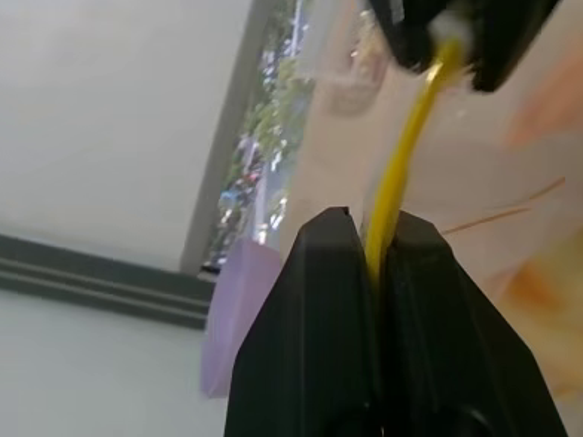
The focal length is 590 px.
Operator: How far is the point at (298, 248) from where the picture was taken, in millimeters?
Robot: Approx. 77 millimeters.
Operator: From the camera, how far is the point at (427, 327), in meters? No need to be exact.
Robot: Approx. 0.06 meters.
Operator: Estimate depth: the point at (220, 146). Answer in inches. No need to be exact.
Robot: Approx. 29 inches.
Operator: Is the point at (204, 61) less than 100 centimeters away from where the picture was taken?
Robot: Yes.
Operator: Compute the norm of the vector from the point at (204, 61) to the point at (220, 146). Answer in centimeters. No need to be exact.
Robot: Approx. 11 centimeters.
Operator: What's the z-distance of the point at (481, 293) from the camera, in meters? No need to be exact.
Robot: Approx. 0.07 meters.
